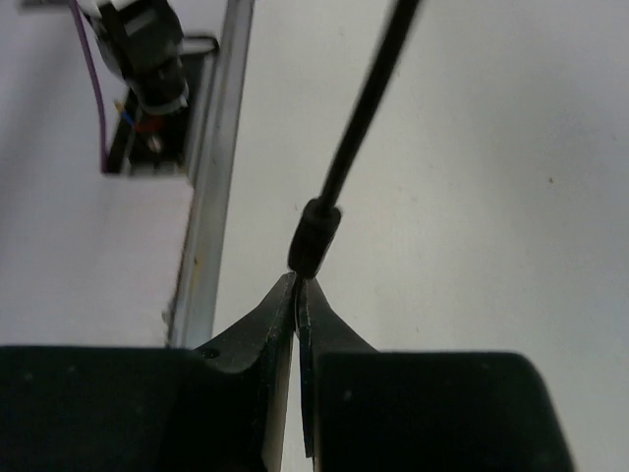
Would the thick collar at (314, 237) be more than 200 millimeters from the camera in this shot?
[A] No
[B] Yes
[A]
Between the surface at (319, 329) and the surface at (525, 430), which is further from where the shot was taken?
[A] the surface at (319, 329)
[B] the surface at (525, 430)
[A]
What distance separates the surface at (173, 164) from the camera?
[A] 451 millimeters
[B] 243 millimeters
[C] 131 millimeters
[D] 70 millimeters
[A]
Distance of the thick collar at (314, 237) relative to the surface at (319, 329)?
[A] 36 millimeters
[B] 63 millimeters
[C] 20 millimeters
[D] 12 millimeters
[A]
How far from the camera would you say the surface at (513, 197) is?
[A] 279 millimeters
[B] 404 millimeters
[B]
I want to know how far the surface at (214, 393) is from the camera.
[A] 27 millimeters
[B] 41 millimeters
[C] 18 millimeters
[D] 61 millimeters
[B]
Can you tell me which is farther away, the surface at (23, 436) or the surface at (543, 270)?
[A] the surface at (23, 436)
[B] the surface at (543, 270)
[B]
